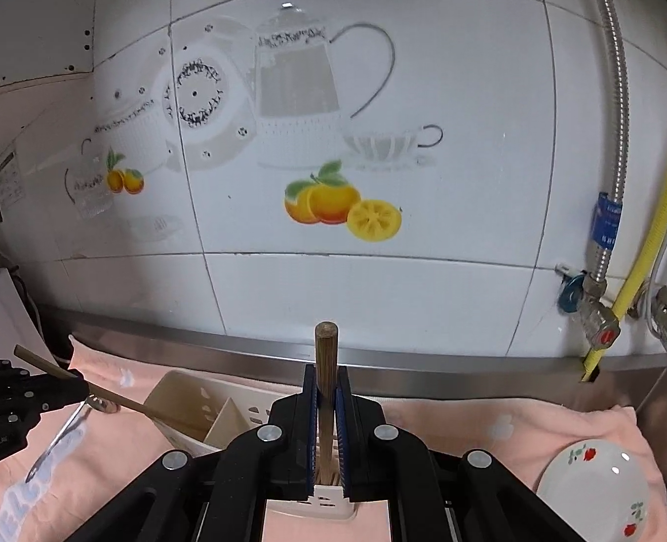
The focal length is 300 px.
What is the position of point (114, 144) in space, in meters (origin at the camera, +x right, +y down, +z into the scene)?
(-0.239, -0.148, 0.252)

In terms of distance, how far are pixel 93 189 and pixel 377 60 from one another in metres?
0.350

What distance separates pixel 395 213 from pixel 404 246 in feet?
0.100

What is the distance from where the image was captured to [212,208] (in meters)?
0.273

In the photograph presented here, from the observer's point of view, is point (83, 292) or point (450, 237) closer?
point (450, 237)

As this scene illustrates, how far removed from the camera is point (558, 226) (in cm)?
21.5

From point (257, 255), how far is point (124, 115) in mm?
219

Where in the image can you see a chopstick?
[325, 358]

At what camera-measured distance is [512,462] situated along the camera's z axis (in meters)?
0.265

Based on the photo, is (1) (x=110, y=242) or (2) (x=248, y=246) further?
(1) (x=110, y=242)

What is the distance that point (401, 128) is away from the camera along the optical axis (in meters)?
0.212

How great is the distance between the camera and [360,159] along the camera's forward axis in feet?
0.754

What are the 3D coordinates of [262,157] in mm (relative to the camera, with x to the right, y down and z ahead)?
(-59, -97, 242)

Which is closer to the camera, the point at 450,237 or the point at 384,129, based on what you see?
the point at 384,129

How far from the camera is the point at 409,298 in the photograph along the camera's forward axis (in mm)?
280

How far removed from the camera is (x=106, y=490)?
22.6 cm

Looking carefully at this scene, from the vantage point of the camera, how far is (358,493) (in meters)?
0.058

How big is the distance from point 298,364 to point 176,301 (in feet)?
0.569
